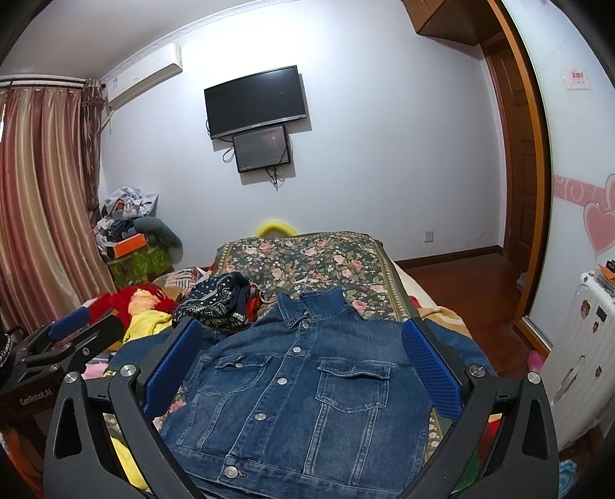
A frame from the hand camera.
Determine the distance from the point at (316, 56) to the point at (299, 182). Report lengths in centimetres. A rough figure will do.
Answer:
Approx. 101 centimetres.
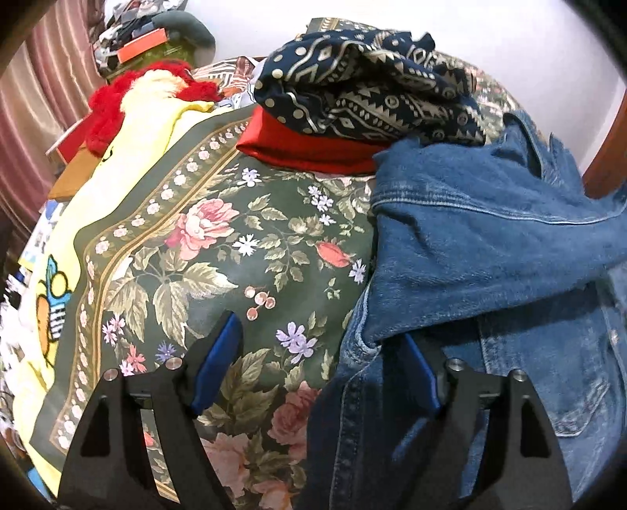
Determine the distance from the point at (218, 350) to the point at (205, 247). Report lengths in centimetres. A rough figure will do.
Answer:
Approx. 7 centimetres.
